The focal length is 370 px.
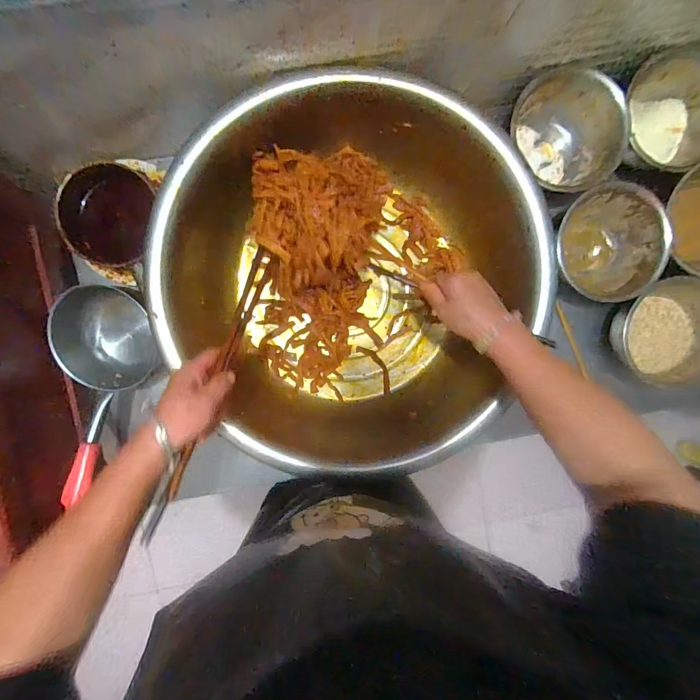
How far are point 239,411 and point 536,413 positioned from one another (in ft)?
1.532

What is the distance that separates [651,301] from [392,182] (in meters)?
0.540

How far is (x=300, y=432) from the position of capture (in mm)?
678

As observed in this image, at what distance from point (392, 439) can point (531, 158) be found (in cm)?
55.1

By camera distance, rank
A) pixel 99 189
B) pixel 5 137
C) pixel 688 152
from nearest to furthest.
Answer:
pixel 5 137
pixel 99 189
pixel 688 152

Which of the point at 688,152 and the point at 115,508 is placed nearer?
the point at 115,508

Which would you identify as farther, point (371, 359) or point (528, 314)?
point (371, 359)

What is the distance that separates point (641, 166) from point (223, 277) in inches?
27.37

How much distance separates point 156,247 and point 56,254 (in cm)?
25.1

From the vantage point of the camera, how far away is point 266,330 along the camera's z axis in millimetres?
660

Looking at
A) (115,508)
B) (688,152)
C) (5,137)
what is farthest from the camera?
(688,152)

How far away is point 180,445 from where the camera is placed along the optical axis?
35.9 cm

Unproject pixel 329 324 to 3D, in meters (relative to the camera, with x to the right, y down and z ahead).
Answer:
(-0.037, -0.043, 0.648)

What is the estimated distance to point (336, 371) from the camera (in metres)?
0.669

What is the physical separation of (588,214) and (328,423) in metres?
0.594

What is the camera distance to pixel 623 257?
665 millimetres

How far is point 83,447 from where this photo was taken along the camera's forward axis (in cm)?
54.0

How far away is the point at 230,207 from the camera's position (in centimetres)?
56.8

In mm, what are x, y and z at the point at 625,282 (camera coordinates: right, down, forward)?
(493, -120, 677)

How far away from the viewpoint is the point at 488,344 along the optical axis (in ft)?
1.416

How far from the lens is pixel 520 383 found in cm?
40.7

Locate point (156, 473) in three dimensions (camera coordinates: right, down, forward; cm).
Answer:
(-18.3, 11.7, 34.1)
